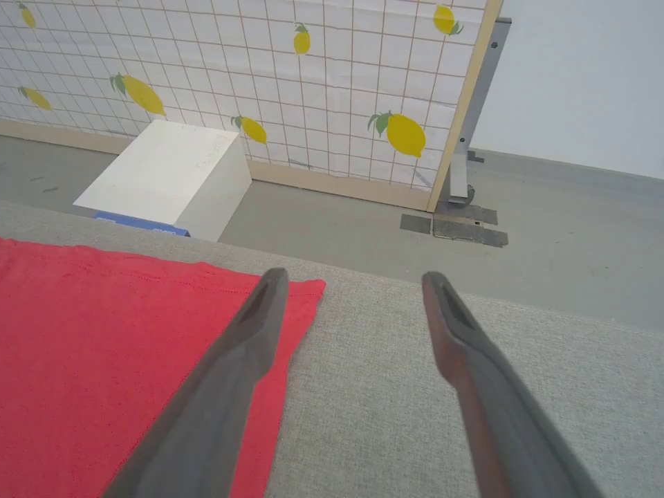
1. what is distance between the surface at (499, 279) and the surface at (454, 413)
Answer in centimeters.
53.9 centimetres or so.
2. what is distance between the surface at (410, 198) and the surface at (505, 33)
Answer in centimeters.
37.2 centimetres or so.
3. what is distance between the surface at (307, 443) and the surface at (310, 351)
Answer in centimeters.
6.1 centimetres or so.
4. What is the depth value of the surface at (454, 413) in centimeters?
23.0 centimetres from the camera.
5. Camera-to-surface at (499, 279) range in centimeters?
The surface at (499, 279) sits about 69.6 centimetres away.
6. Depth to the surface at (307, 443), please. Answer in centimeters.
Roughly 21.8 centimetres.
